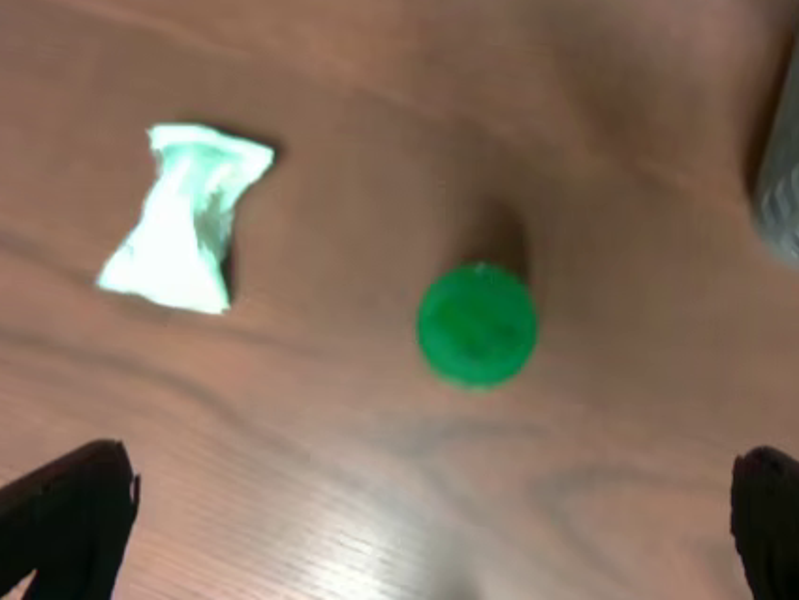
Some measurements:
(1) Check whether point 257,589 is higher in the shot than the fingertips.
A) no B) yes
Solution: A
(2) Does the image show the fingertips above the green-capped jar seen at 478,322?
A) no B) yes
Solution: A
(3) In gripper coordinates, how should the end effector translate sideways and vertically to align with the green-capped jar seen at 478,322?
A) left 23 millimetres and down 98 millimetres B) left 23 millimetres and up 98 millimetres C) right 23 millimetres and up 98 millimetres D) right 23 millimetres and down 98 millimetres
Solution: D
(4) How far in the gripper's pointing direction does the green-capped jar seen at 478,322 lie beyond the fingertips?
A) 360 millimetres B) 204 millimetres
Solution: B
